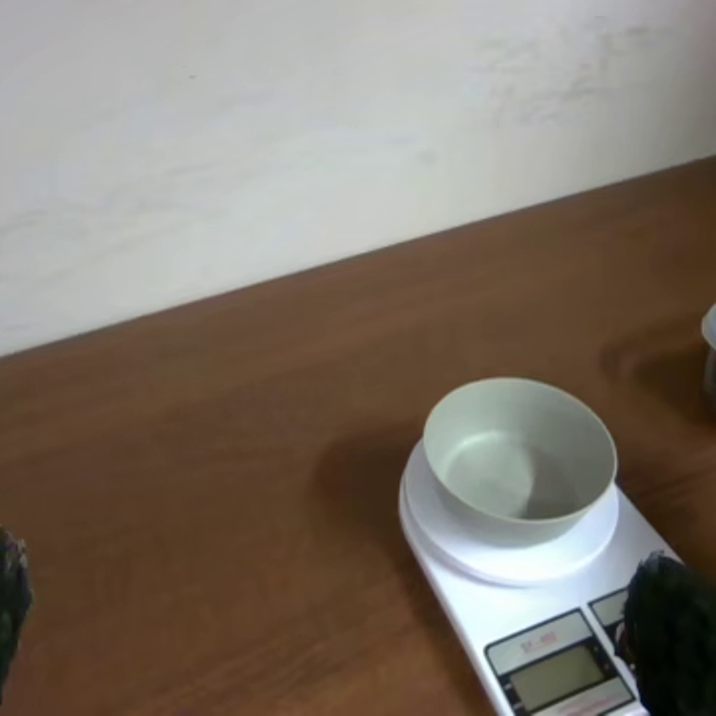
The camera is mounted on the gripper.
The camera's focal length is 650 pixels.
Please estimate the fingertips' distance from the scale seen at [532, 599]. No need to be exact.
approximately 0.34 meters
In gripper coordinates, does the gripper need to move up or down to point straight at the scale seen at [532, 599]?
down
